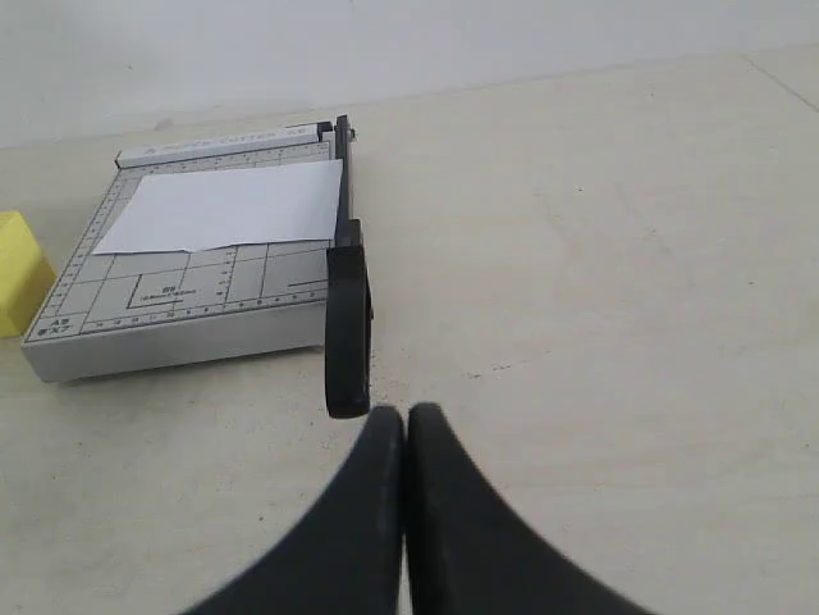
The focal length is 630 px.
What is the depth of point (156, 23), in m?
0.595
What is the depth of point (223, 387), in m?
0.367
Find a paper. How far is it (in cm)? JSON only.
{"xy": [224, 208], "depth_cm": 44.7}
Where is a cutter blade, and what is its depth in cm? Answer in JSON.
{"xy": [347, 320], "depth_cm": 28.8}
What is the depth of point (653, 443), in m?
0.303
